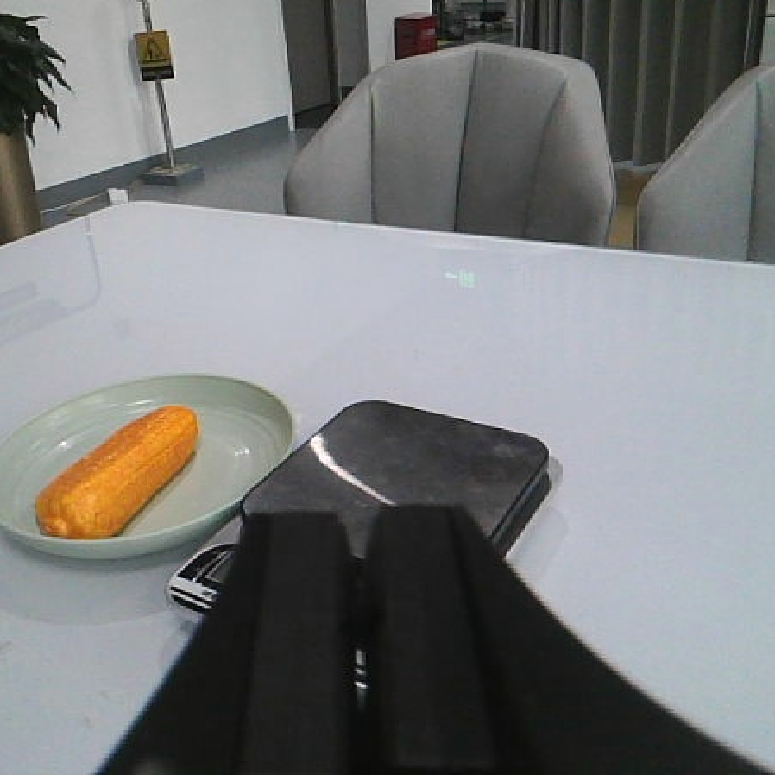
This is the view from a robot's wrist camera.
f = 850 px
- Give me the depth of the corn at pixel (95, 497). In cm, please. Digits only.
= 47.6
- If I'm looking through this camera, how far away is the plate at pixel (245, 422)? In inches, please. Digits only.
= 23.4
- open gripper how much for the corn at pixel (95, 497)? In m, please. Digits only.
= 0.043
